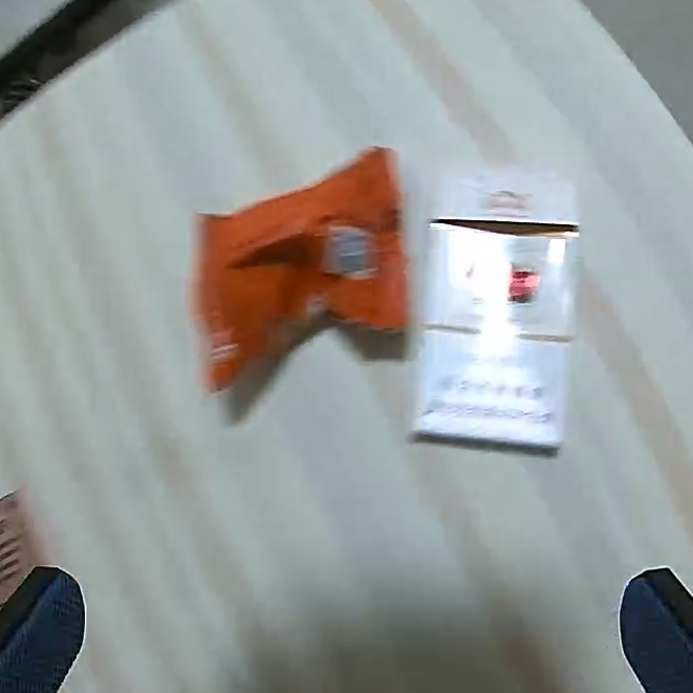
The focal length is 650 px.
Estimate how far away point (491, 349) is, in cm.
23.9
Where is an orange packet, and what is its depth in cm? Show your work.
Location: (299, 274)
Opposite edges: (192, 303), (403, 234)
Size in pixels = sqrt((403 - 192)^2 + (303 - 234)^2) = 222 px
True size: about 8.7 cm
Distance = focal length * true size / size in pixels = 650 * 8.7 / 222 = 25.5 cm
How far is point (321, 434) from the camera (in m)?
0.252
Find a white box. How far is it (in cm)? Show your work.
Location: (498, 316)
Opposite edges: (421, 302), (573, 317)
Size in pixels = sqrt((573 - 421)^2 + (317 - 302)^2) = 153 px
True size: about 5.9 cm
Distance = focal length * true size / size in pixels = 650 * 5.9 / 153 = 25.1 cm
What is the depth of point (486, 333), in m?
0.241
